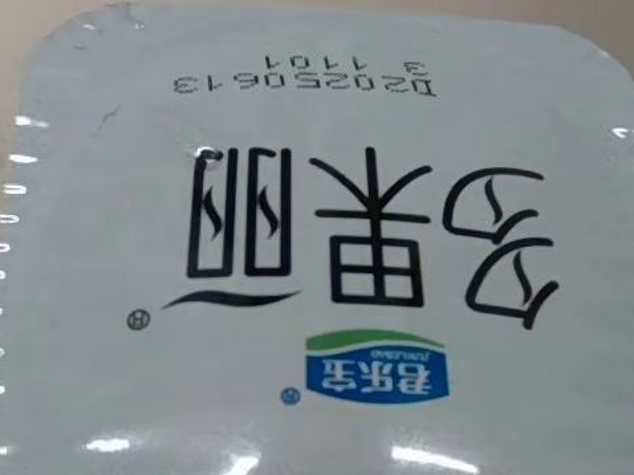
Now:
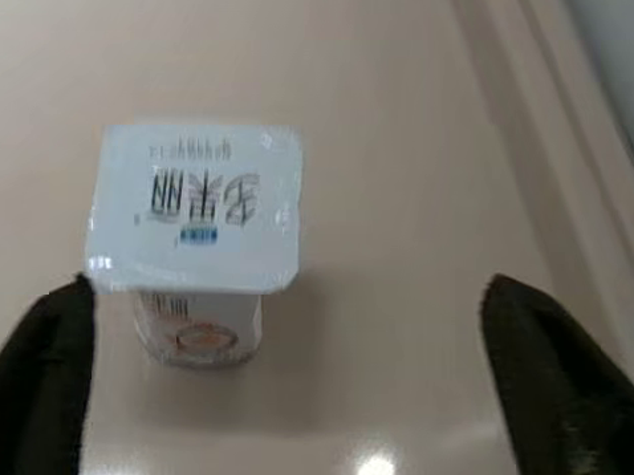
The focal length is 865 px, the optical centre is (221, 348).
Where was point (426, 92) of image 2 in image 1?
out of view
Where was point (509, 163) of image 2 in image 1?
out of view
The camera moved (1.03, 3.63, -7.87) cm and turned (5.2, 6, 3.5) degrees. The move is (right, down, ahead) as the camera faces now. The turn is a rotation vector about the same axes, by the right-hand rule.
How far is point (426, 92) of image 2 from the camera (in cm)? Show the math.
In image 1: out of view, so can't triangulate
Estimated depth ~ 35.7 cm
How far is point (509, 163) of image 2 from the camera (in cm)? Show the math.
In image 1: out of view, so can't triangulate
Estimated depth ~ 33.8 cm
